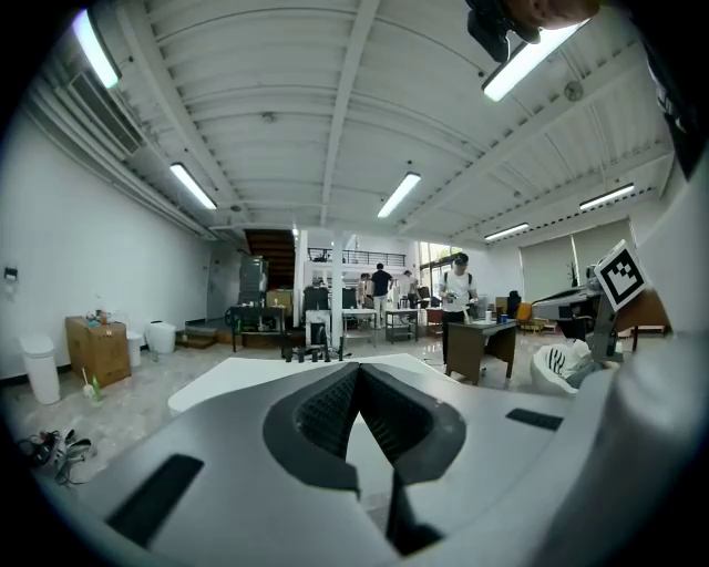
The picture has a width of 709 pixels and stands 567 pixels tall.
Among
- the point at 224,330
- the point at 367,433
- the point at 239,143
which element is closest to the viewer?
the point at 367,433

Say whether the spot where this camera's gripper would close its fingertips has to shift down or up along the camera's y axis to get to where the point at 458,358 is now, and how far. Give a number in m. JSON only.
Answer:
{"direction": "down", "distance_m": 0.813}

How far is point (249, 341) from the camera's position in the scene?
2988 millimetres

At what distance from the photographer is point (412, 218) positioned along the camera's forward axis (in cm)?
326.0

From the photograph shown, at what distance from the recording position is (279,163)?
73.27 inches

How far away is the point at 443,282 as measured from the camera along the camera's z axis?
2.07 m

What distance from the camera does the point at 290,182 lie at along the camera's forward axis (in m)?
2.29

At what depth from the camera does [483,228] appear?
138.31 inches

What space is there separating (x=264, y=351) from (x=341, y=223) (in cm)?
311.0

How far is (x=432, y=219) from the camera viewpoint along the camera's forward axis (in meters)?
3.52

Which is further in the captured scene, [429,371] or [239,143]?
[239,143]

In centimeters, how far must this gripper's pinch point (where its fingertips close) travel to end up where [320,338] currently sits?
307.2

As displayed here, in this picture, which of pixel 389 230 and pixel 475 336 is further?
pixel 389 230

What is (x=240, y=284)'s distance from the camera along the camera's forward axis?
10.486 feet

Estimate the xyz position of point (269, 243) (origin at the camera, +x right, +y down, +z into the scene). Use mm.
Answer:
(-2230, -992, 3961)

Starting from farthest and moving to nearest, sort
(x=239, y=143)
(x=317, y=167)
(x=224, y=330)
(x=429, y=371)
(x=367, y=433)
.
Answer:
(x=224, y=330) > (x=317, y=167) > (x=239, y=143) > (x=429, y=371) > (x=367, y=433)

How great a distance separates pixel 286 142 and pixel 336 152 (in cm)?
61.6

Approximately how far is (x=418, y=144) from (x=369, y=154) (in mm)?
602

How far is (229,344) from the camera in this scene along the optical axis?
9.360 ft

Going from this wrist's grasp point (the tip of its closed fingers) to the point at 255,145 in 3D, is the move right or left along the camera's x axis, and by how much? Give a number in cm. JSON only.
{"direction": "left", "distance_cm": 122.1}

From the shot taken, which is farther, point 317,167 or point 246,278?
point 246,278

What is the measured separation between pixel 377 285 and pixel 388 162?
104.44 inches

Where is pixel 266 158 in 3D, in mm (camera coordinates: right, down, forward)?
(-1181, -1611, 1746)

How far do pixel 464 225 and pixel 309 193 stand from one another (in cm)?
362.5

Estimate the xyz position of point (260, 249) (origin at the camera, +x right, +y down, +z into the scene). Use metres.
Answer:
(-2.474, -0.827, 3.945)

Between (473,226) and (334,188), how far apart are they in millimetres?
3491

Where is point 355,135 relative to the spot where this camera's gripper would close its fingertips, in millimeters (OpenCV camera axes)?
(-27, -1673, 1398)
